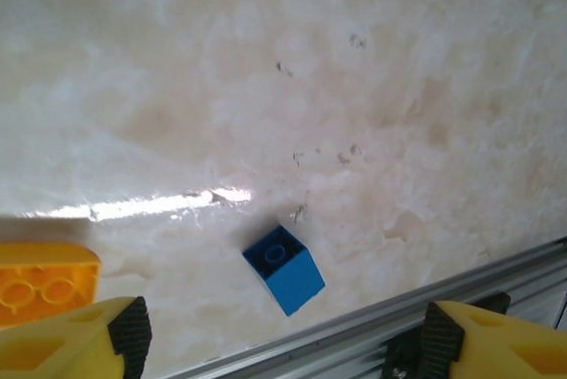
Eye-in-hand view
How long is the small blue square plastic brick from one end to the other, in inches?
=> 2
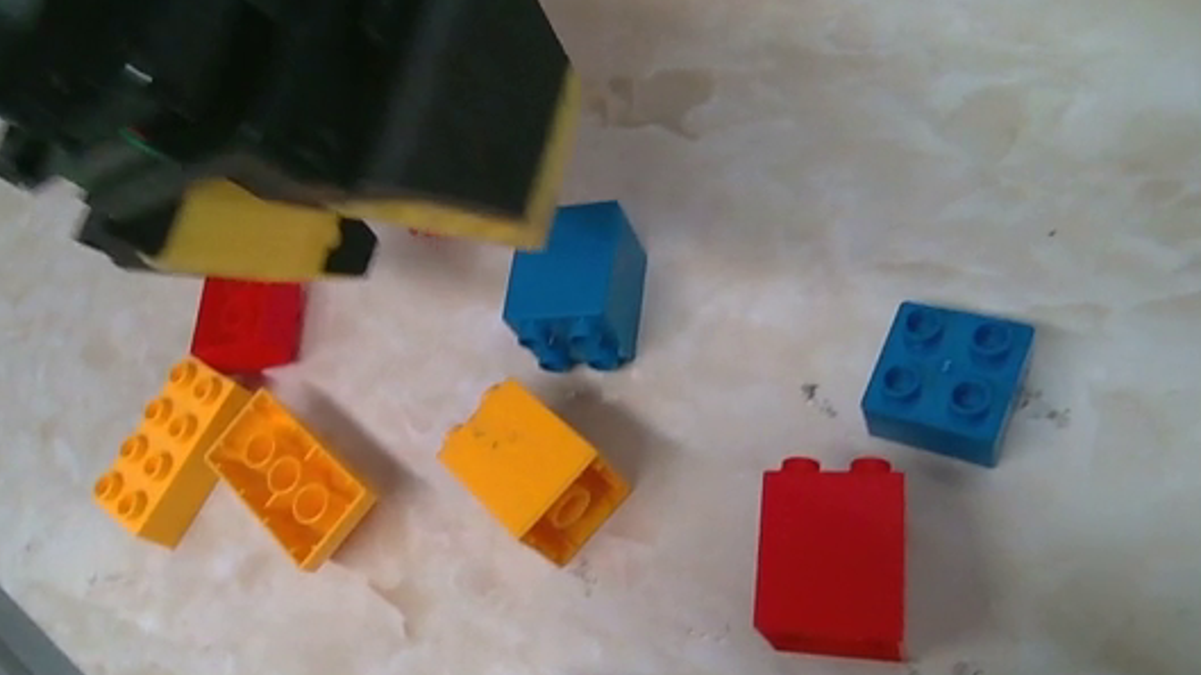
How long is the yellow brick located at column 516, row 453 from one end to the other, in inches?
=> 2
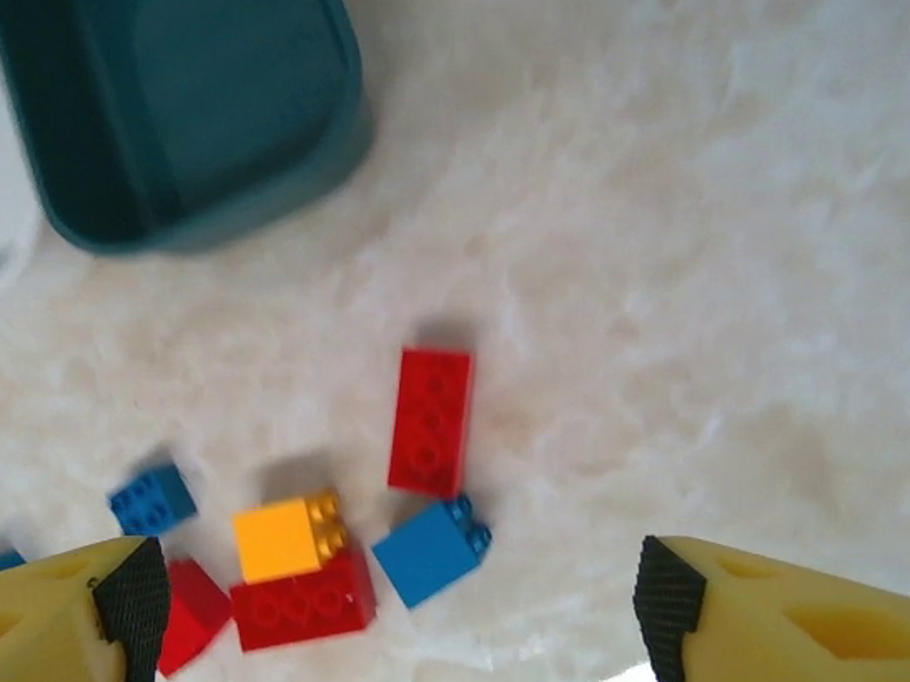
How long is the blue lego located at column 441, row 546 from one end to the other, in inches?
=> 2
